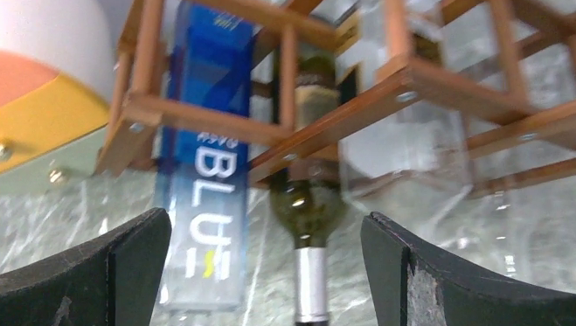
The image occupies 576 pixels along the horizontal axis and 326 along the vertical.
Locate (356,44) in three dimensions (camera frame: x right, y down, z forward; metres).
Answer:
(0.051, -0.089, 0.287)

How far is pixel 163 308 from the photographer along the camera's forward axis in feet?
0.839

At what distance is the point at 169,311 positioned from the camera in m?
0.257

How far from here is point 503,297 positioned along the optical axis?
0.203ft

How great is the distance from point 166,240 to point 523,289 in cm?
11.7

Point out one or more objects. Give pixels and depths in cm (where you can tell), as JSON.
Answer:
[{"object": "dark green glass wine bottle", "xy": [308, 200]}, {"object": "reddish-brown wooden lattice rack", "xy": [392, 17], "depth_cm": 20.9}]

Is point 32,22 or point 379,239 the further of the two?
point 32,22

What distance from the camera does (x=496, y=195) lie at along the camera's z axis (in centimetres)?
37.5

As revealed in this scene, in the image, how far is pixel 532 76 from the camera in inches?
15.93

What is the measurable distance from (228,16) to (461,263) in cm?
29.5

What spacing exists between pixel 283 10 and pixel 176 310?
0.243 meters

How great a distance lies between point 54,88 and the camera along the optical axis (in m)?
0.338

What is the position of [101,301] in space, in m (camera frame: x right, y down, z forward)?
(-0.047, 0.034, 0.092)

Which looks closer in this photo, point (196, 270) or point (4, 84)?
point (196, 270)

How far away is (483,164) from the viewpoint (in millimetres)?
386

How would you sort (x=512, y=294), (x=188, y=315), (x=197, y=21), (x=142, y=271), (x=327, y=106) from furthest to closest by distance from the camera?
1. (x=327, y=106)
2. (x=197, y=21)
3. (x=188, y=315)
4. (x=142, y=271)
5. (x=512, y=294)

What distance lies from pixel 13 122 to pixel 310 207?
294 mm

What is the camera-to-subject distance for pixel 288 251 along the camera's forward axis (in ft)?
1.333
